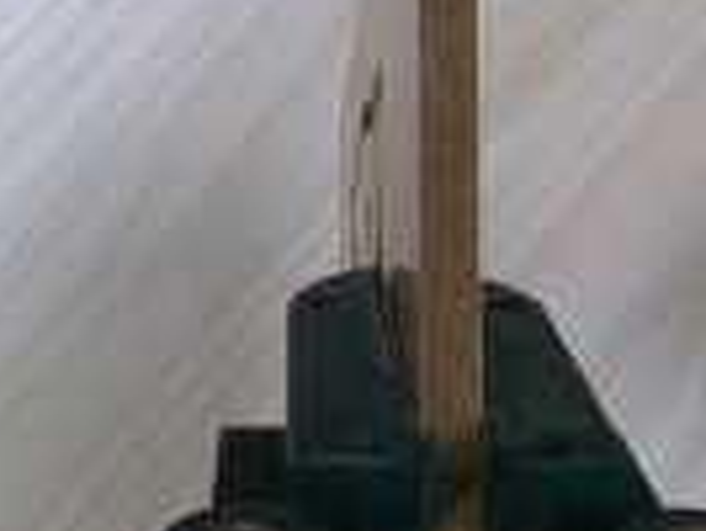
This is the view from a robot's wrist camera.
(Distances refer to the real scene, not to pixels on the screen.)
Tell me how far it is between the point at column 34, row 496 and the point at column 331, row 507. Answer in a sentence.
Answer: That's roughly 17.8 centimetres.
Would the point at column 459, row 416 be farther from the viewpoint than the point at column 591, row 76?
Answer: No
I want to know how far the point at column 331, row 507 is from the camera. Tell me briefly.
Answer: Looks like 8.1 centimetres.
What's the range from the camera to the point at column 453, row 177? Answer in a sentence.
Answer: It's roughly 8.2 centimetres from the lens.
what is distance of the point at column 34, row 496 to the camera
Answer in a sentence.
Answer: Its depth is about 24.3 centimetres.
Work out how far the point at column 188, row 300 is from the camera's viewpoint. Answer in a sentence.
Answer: It's roughly 25.4 centimetres from the lens.
